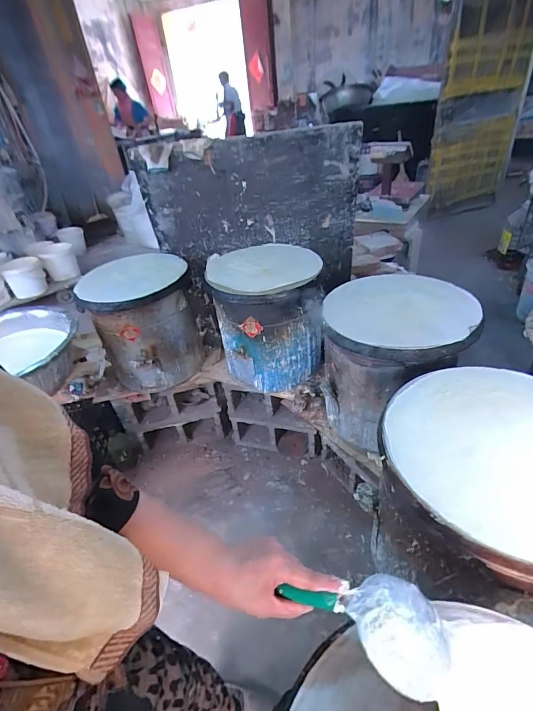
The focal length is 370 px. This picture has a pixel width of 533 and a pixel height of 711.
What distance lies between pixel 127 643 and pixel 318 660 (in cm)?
25.2

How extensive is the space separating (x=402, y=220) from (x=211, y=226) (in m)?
1.554

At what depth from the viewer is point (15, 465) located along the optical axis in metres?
0.218

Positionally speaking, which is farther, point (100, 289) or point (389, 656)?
point (100, 289)

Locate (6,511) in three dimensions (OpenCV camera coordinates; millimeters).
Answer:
(-125, 75, 179)

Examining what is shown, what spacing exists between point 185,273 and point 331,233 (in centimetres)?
64.5

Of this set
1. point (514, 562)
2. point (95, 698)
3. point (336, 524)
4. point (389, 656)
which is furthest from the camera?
point (336, 524)

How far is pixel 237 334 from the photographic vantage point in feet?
4.098

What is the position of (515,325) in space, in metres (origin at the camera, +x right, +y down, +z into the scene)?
(1.495, -0.182, 2.234)

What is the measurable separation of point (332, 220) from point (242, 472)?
1.144m

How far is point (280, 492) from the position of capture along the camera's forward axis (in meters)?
1.575

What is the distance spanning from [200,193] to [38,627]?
4.612 ft

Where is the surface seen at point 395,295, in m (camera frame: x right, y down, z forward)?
(0.372, -0.172, 1.071)

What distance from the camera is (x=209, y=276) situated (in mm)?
1208

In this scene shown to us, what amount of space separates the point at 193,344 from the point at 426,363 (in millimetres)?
923

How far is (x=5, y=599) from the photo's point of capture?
0.171 m

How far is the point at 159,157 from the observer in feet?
4.123

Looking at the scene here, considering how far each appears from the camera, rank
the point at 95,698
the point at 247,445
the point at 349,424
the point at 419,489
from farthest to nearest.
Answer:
the point at 247,445
the point at 349,424
the point at 419,489
the point at 95,698

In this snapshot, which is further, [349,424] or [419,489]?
[349,424]

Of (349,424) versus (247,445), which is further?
(247,445)

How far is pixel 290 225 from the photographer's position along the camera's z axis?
4.902 feet

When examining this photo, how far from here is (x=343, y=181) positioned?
1.372m

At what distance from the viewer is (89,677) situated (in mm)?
238
